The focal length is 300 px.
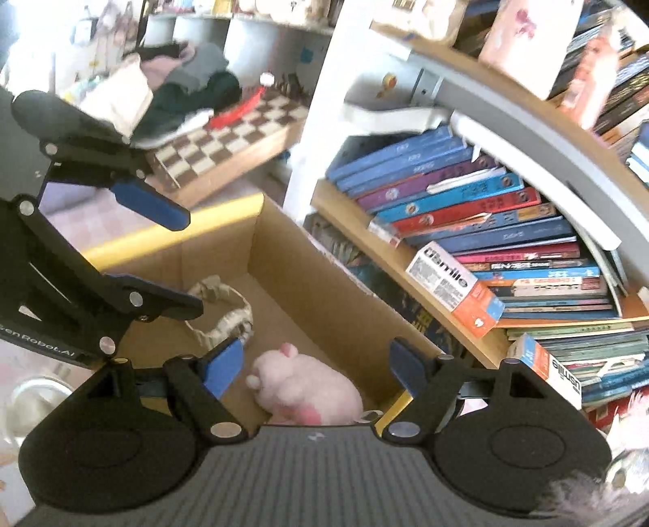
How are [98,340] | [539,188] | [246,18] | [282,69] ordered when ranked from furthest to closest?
[282,69] → [246,18] → [539,188] → [98,340]

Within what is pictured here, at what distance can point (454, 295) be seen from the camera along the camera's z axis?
1.209 ft

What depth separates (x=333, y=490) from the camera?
0.04 metres

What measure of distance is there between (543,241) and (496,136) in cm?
17.4

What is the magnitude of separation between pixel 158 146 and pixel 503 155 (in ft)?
1.69

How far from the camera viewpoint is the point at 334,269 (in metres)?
0.27

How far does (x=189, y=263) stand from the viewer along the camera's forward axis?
0.950 ft

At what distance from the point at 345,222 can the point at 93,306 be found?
0.40 metres

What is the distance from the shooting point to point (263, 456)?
0.152ft

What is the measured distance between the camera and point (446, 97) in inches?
19.14

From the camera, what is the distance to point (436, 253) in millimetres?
395

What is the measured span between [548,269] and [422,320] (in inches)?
9.41

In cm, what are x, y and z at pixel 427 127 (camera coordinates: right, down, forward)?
(14.6, -18.6, 34.3)

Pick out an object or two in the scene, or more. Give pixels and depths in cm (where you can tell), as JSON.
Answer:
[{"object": "plush toy", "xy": [308, 393], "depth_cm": 21.9}, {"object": "wristwatch", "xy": [223, 312]}]

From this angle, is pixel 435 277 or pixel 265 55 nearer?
pixel 435 277

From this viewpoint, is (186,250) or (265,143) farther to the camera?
(265,143)

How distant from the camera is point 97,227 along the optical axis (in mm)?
357

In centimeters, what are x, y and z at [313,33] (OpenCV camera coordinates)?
(-0.4, -64.3, 63.9)
